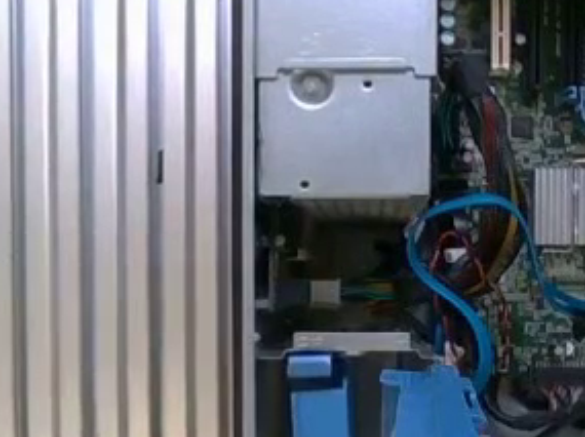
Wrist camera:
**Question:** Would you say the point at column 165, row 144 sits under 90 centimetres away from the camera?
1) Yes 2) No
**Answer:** 1)

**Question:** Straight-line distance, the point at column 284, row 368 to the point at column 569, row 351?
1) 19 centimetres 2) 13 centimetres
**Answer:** 1)

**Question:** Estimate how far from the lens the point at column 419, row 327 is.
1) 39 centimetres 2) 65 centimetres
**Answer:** 1)

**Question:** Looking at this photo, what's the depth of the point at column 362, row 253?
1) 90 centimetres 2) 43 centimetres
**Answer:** 2)

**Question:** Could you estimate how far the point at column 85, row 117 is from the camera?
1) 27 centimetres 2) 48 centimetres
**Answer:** 2)

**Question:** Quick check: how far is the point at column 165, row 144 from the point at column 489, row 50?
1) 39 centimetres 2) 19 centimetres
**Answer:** 2)

